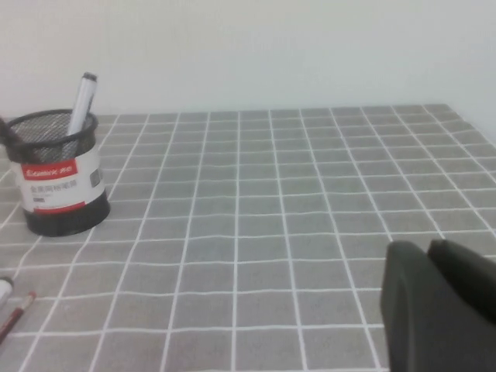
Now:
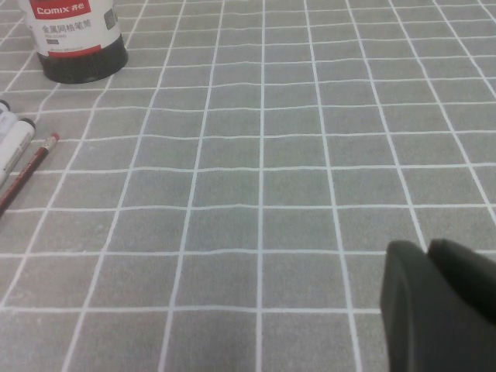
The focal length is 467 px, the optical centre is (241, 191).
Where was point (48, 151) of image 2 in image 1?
[23, 311]
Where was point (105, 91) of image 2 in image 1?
[85, 245]
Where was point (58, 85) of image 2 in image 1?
[40, 238]
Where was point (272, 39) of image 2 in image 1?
[245, 190]
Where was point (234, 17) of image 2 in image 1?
[211, 169]
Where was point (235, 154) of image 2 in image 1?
[209, 312]
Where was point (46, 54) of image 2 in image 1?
[32, 210]
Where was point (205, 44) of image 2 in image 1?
[184, 195]
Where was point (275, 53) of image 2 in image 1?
[248, 202]
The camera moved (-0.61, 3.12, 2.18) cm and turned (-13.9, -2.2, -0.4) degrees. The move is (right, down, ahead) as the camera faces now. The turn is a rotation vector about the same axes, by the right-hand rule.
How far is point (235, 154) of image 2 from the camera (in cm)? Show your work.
Same point in image 1: (209, 312)
Lens distortion: small
With the camera's turn undone = (209, 312) rotated by (13.9, 2.2, 0.4) degrees = (227, 196)
Disparity in y = 196 − 154 = 42 px
Pixels from centre = 196 − 191 = 5 px
Depth = (focal length × move down − pixels from centre × move ahead) ÷ disparity = (467 × 3.12 − 5 × 2.18) ÷ 42 = (1457.04 − 10.9) ÷ 42 = 1446.14 ÷ 42 = 34.4 cm
